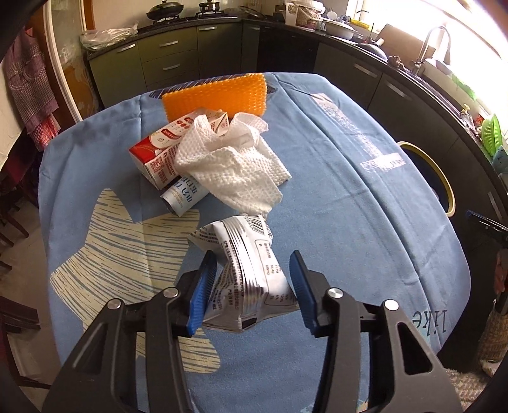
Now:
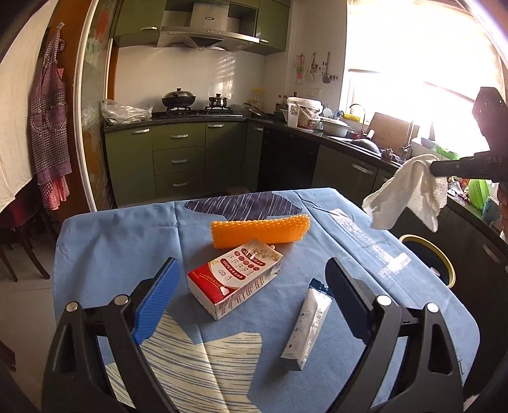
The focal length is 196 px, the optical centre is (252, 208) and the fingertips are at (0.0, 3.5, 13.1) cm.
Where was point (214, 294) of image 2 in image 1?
[147, 157]
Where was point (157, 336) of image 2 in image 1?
[104, 220]
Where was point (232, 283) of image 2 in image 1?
[167, 144]
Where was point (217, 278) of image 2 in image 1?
[154, 144]
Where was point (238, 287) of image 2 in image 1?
[170, 145]
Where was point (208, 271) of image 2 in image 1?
[147, 141]
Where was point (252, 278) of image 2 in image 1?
[185, 134]
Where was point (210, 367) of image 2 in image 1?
[144, 248]
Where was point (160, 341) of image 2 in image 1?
[107, 225]
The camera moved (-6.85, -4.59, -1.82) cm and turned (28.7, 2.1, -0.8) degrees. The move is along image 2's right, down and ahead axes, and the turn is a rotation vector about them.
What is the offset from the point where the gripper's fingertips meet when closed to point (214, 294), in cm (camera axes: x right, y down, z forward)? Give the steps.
Same point in image 1: (147, 157)
Lens distortion: too large to triangulate
Depth by eye: about 18.4 cm
Right of the camera: about -3.9 cm
Down from the camera: about 8.8 cm
Offset = (right, down, depth) - fingertips = (-3.9, 8.8, 18.4) - (0.0, 3.5, 13.1) = (-3.9, 5.3, 5.3) cm
Between the fingers? no
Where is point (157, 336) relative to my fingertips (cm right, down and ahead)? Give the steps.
Same point in image 1: (104, 220)
Lens distortion: too large to triangulate
Depth by eye: about 15.8 cm
Right of the camera: about -10.2 cm
Down from the camera: about 13.8 cm
Offset = (right, down, depth) - fingertips = (-10.2, 13.8, 15.8) - (0.0, 3.5, 13.1) = (-10.2, 10.3, 2.7) cm
Between the fingers? no
